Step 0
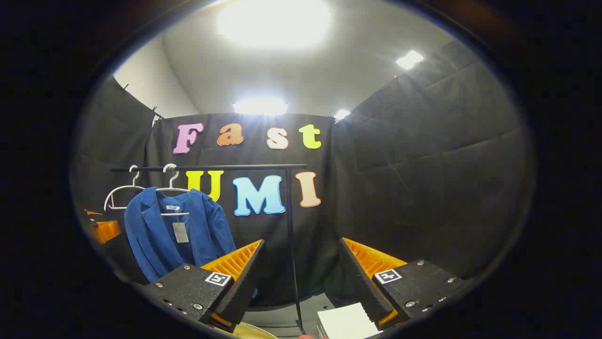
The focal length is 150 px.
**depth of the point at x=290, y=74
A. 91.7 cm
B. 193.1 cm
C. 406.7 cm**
B

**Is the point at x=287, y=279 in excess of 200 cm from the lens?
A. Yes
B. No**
B

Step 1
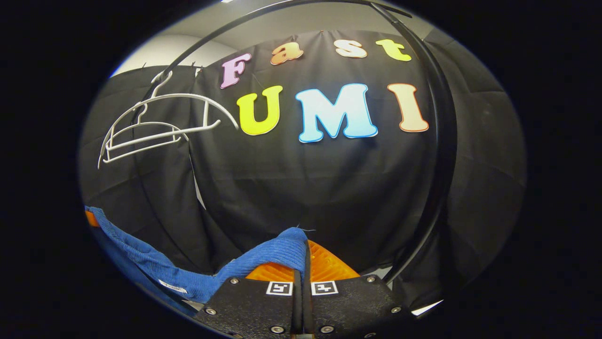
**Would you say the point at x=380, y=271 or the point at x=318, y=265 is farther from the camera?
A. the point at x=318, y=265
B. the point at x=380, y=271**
B

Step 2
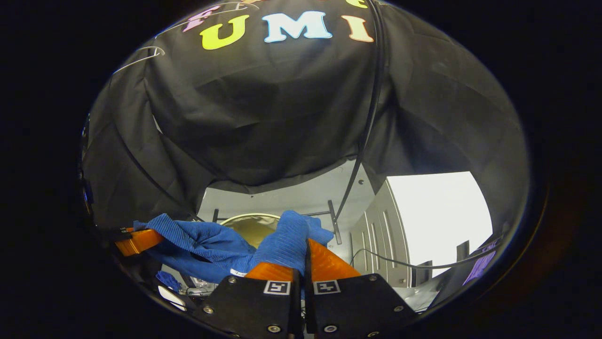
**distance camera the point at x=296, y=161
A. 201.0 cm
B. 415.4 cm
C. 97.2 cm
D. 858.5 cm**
C

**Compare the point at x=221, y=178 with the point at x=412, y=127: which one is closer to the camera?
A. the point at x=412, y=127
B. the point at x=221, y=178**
A

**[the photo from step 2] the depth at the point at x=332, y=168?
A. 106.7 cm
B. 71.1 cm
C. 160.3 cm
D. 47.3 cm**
A

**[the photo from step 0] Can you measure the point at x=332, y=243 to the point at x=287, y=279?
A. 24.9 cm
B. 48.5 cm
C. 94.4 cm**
B

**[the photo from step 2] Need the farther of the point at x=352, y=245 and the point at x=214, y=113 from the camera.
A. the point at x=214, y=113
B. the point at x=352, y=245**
B

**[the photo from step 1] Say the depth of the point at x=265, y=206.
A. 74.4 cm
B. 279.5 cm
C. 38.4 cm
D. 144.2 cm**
A

